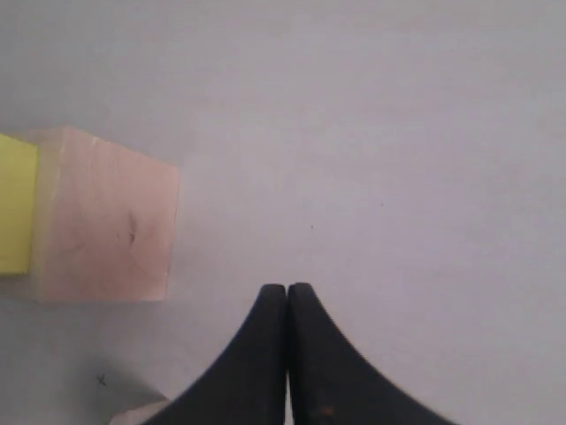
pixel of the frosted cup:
not in frame
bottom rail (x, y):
bottom rail not found
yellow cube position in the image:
column 15, row 204
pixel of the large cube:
column 101, row 217
